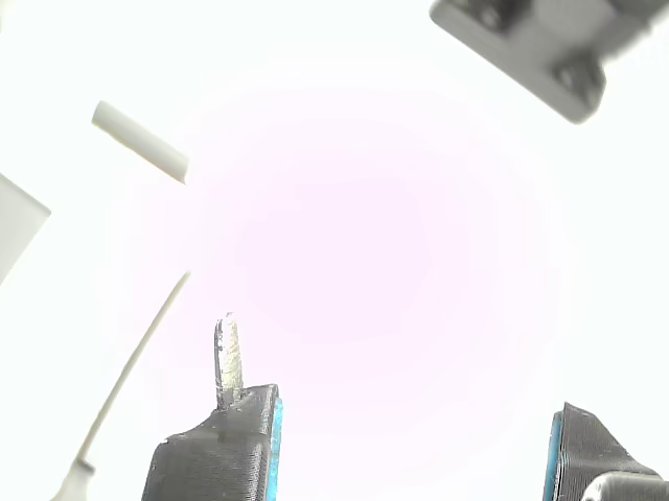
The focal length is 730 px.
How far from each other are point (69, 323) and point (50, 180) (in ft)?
0.216

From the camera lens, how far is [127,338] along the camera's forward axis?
27.0 cm

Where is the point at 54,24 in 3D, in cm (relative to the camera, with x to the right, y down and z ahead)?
(-15.2, -12.7, 32.4)

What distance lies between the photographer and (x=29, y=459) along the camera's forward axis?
0.778 feet

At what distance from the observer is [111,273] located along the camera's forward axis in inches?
10.93

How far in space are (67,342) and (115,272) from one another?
36mm

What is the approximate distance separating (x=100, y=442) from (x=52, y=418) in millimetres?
21

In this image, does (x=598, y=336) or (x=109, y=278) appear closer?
(x=109, y=278)

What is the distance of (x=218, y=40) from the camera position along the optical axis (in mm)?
363

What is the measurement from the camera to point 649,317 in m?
0.408

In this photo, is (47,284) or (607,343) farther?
(607,343)

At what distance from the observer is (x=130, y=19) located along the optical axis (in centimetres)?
34.3

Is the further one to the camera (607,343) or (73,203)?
(607,343)

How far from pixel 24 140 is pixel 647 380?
0.361 meters

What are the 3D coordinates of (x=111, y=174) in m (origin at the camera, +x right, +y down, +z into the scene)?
(-0.101, -0.040, 0.294)

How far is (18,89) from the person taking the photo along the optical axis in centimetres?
29.6

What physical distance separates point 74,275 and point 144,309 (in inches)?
1.29

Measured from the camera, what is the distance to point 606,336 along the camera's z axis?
390mm

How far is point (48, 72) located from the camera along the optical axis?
1.027 ft

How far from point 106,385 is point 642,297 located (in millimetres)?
315

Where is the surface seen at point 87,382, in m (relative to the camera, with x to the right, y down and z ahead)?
(-0.099, 0.044, 0.257)
